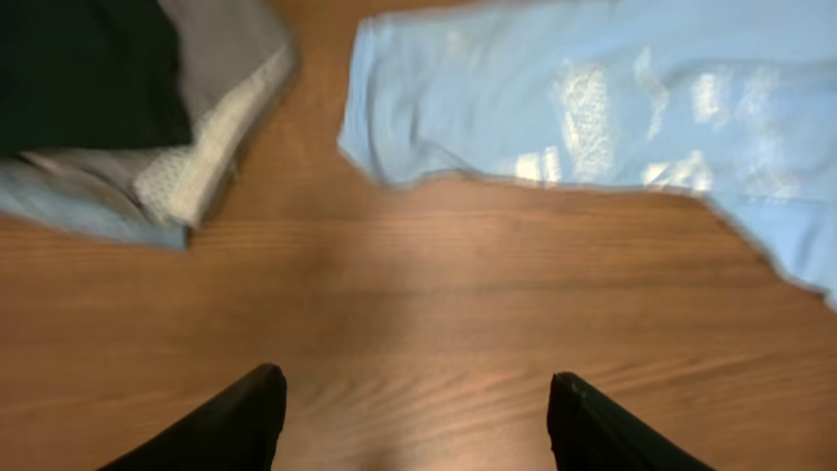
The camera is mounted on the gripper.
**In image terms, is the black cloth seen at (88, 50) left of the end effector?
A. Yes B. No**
A.

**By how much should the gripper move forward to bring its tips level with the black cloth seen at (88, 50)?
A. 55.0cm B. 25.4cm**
B.

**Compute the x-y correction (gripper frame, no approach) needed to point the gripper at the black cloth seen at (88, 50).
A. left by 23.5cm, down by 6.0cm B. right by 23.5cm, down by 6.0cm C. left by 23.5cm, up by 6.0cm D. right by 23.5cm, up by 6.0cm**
C.

